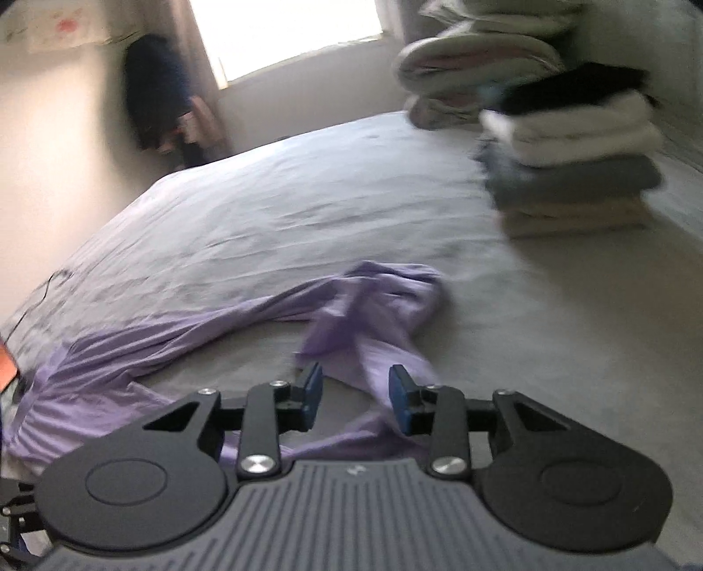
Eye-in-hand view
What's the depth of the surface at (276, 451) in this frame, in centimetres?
6.1 centimetres
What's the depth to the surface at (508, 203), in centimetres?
27.5 centimetres
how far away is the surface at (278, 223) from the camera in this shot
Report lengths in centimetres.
49.6 centimetres
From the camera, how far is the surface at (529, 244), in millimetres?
289 millimetres
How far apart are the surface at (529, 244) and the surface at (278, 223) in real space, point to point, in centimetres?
36.2 centimetres
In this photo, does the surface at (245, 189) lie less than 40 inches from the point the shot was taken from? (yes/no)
yes
